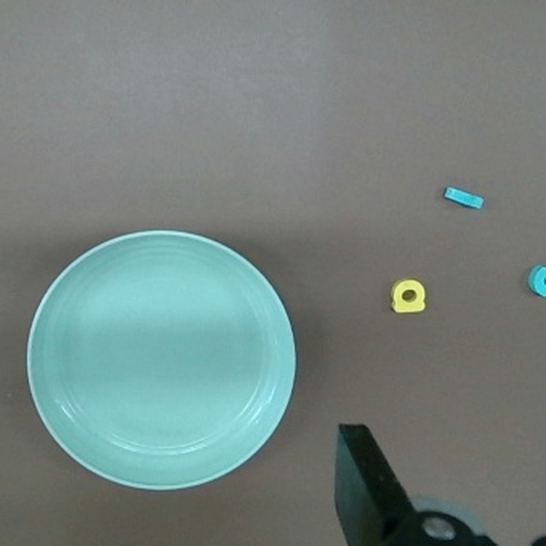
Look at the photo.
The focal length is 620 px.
**Question:** From the tips of the fingers, how far forward along the approach axis is the green plate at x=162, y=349?
1: 30.6 cm
2: 64.8 cm
**Answer:** 1

